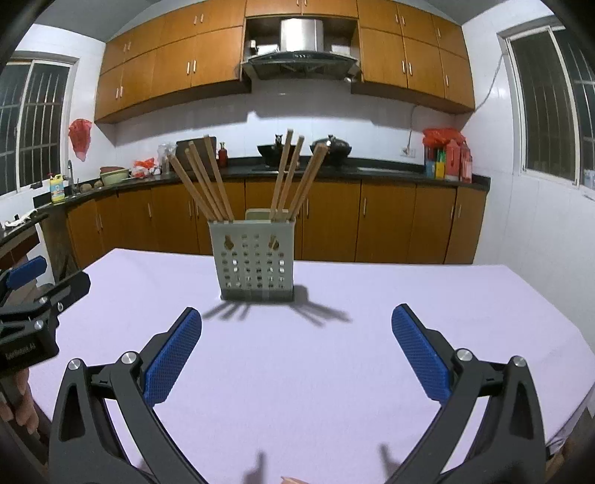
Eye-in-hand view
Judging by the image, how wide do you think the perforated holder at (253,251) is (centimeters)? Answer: about 12.8cm
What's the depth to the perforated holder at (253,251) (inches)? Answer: about 13.7in
